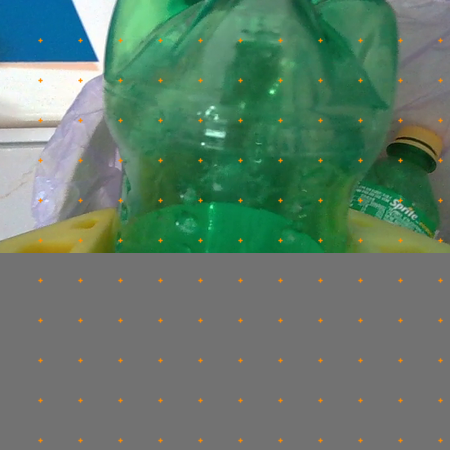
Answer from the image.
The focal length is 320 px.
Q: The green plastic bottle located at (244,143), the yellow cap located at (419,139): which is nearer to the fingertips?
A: The green plastic bottle.
